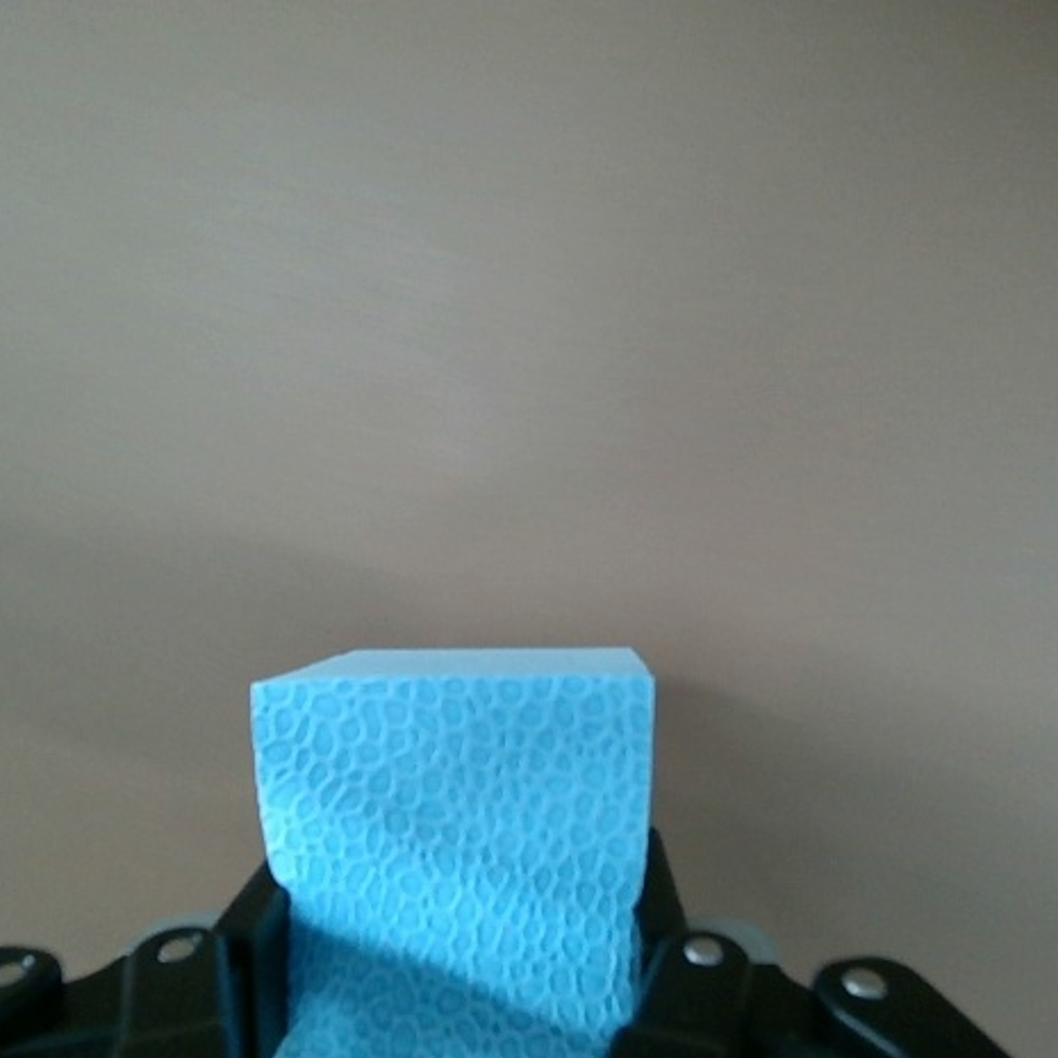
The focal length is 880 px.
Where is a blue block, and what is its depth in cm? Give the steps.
Location: (456, 797)
Endpoints: (274, 870), (642, 870)
Size in pixels = 642 - 274 = 368 px
Actual size ≈ 5.6 cm
Distance from the camera = focal length · actual size / size in pixels = 880 · 5.6 / 368 = 13.4 cm
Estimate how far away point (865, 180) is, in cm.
25.5
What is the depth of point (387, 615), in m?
0.27
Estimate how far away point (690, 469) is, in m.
0.26
